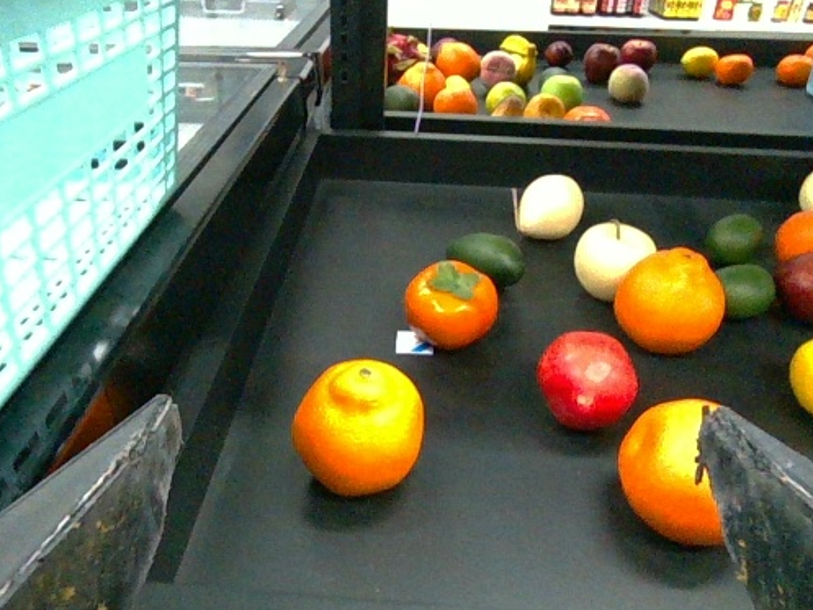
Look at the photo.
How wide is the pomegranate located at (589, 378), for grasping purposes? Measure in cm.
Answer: 7.8
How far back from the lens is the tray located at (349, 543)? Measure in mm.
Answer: 459
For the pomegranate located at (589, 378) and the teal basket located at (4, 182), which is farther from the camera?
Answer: pomegranate
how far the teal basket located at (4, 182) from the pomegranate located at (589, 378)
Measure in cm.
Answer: 42.4
